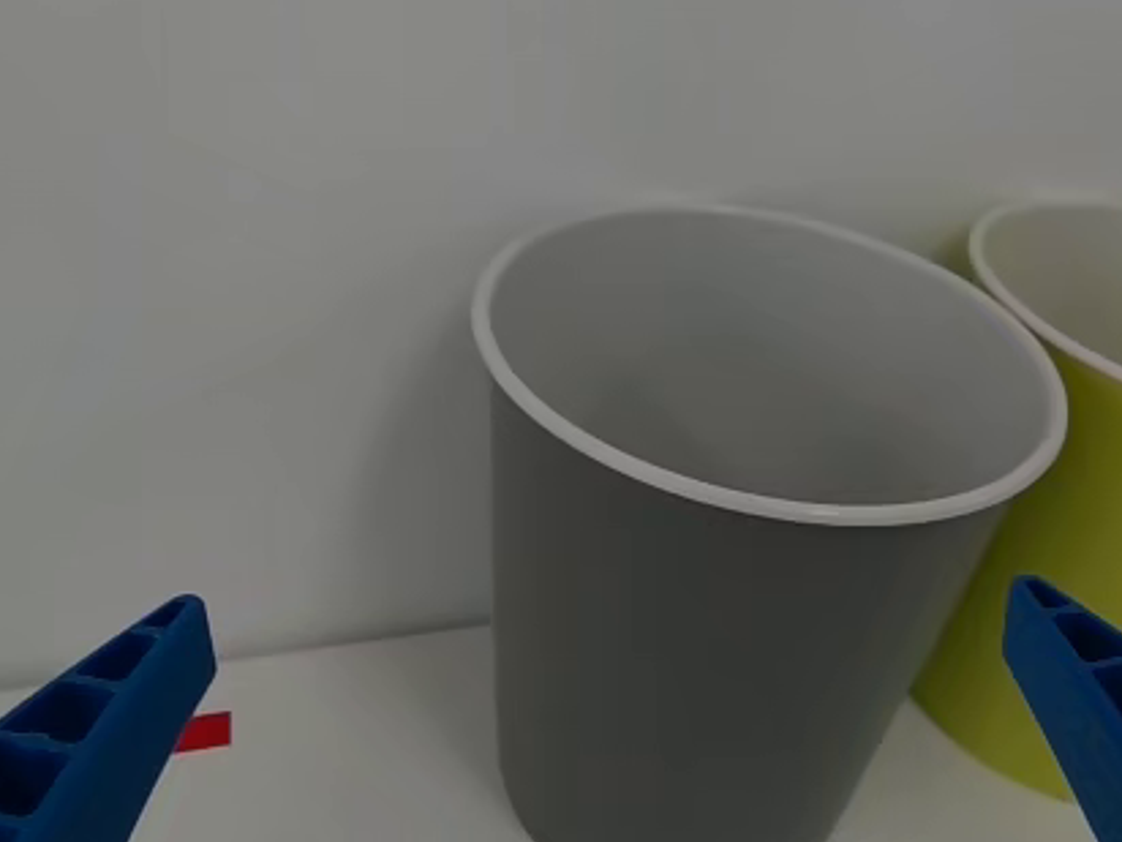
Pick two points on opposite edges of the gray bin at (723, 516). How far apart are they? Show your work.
Physical size: about 17.3 cm
Edges: (497, 570), (986, 542)
Apparent size = sqrt((986 - 497)^2 + (570 - 542)^2) = 490 px
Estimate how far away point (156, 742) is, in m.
0.13
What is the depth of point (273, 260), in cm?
41.9
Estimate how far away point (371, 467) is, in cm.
47.9
